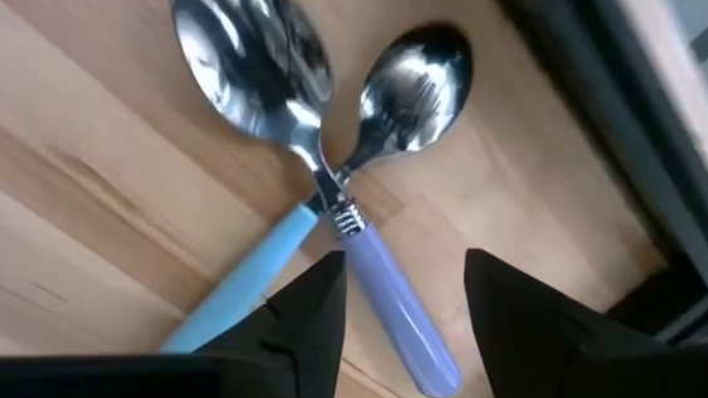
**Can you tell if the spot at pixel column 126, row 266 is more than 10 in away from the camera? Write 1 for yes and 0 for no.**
0

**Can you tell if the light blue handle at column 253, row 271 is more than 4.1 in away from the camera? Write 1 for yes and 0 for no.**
1

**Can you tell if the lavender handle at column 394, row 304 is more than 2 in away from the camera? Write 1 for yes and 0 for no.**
1

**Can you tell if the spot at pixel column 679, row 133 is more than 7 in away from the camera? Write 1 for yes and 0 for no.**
0

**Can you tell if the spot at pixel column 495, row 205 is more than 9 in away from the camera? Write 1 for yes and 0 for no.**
0

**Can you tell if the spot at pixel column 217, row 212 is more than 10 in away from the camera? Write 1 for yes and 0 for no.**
0

